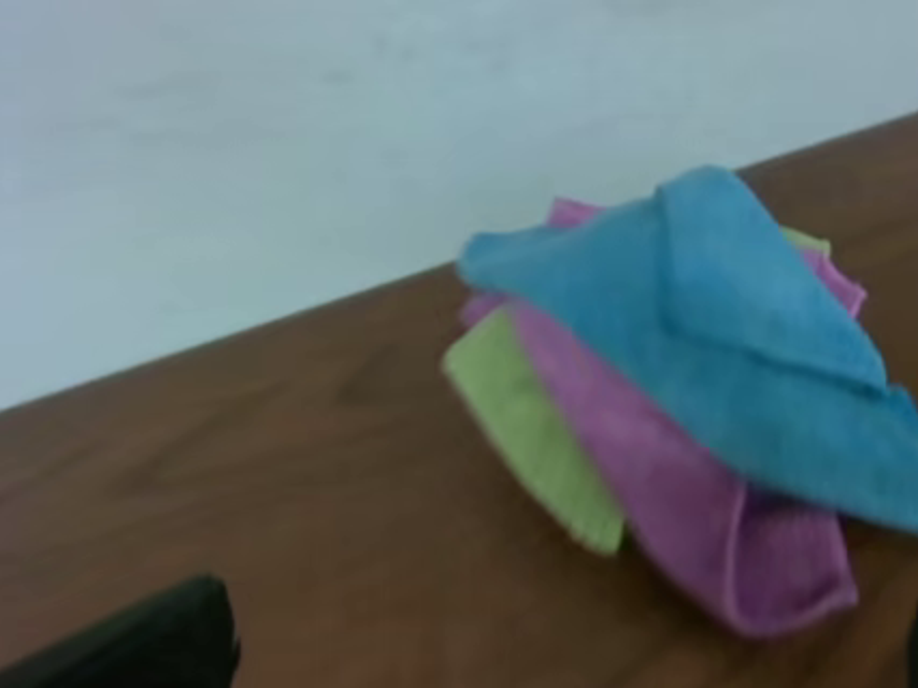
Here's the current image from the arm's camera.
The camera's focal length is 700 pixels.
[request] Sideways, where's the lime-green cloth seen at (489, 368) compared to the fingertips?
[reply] My estimate is 0.040 meters to the left.
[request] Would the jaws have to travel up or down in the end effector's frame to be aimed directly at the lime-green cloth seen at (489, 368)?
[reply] Move down.
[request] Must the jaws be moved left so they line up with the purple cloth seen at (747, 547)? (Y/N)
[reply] N
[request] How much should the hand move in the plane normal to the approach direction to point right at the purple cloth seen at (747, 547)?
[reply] It's 0.078 meters to the right and 0.121 meters down.
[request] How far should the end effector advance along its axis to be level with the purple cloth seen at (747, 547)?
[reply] Approx. 0.177 meters.
